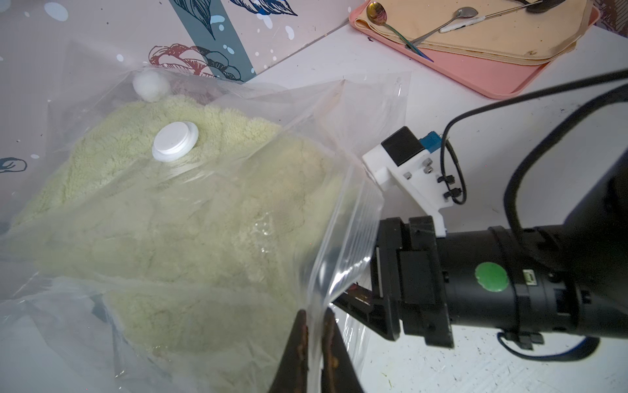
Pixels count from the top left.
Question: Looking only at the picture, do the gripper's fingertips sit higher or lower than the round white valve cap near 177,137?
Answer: lower

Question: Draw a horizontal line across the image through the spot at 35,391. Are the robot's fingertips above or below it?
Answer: above

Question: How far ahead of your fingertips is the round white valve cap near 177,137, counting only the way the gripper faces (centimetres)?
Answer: 16.9 centimeters

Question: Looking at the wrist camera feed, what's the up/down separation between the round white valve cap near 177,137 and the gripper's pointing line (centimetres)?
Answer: up: 3.2 centimeters

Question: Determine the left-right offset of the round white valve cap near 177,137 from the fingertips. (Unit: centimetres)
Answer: left: 14.2 centimeters

